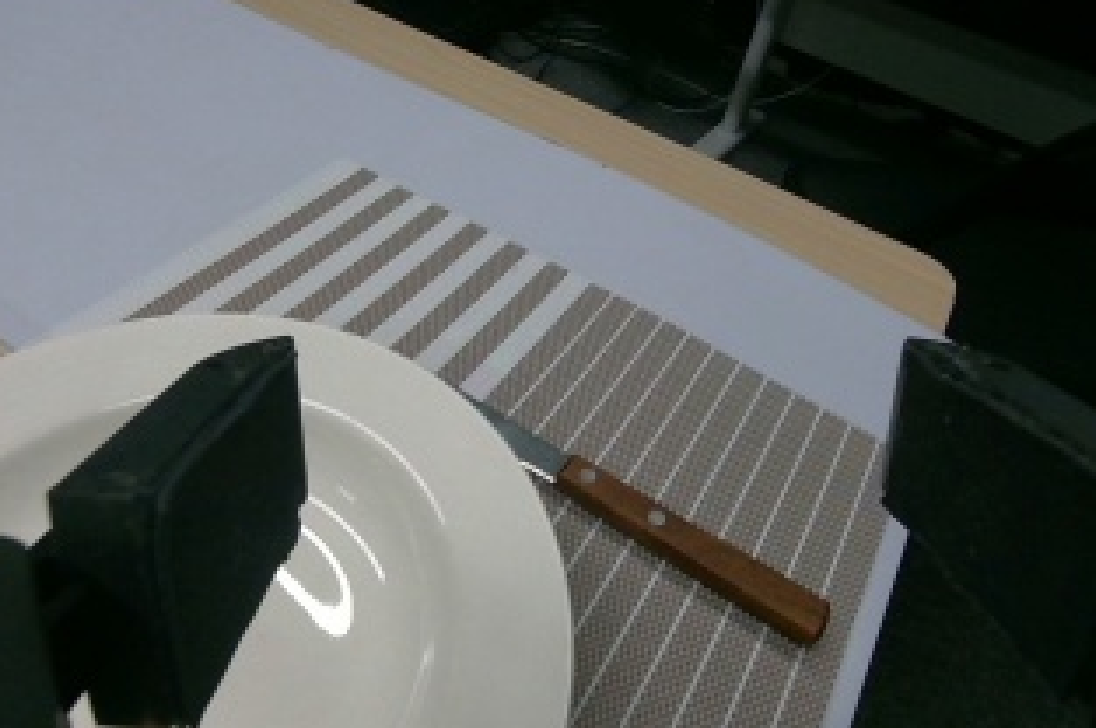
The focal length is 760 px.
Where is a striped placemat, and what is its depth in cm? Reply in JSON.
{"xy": [355, 257], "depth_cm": 34.4}
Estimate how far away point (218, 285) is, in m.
0.321
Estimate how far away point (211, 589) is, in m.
0.070
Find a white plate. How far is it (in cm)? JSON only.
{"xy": [404, 652], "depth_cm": 20.7}
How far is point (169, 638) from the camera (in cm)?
6.4
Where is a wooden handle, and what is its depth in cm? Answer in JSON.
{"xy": [730, 572], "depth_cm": 24.7}
